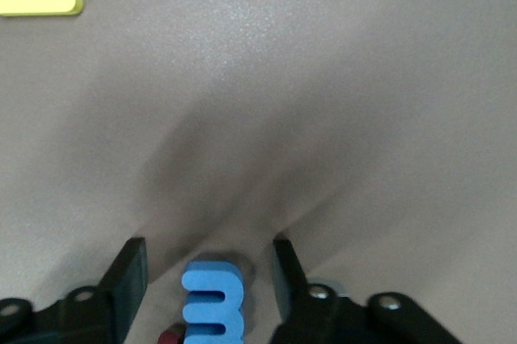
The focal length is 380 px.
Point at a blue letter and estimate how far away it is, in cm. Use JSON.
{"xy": [213, 307], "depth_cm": 14.7}
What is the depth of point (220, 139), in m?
0.147
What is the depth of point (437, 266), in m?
0.152
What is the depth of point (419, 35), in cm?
14.2
